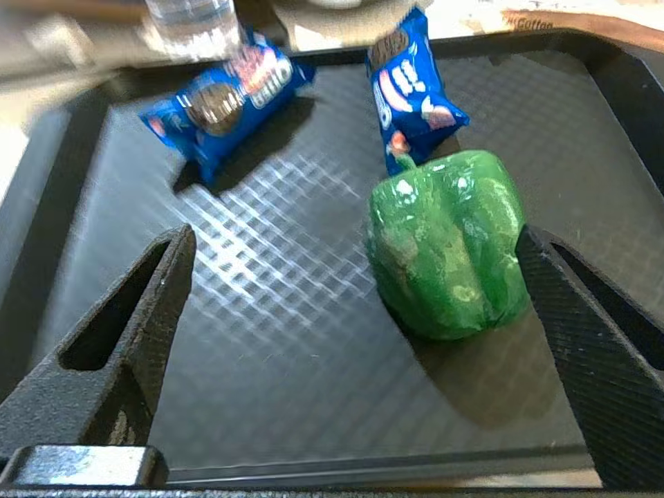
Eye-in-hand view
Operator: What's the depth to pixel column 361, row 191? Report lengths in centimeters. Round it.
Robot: about 29 centimeters
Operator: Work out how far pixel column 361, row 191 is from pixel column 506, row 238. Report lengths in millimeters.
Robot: about 119 millimeters
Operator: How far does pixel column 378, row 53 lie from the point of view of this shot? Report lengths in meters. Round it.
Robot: about 0.30 meters
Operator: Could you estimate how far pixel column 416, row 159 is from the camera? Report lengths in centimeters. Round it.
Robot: about 29 centimeters
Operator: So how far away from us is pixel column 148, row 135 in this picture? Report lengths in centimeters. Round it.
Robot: about 33 centimeters
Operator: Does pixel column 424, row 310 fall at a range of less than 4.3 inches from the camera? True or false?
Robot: false
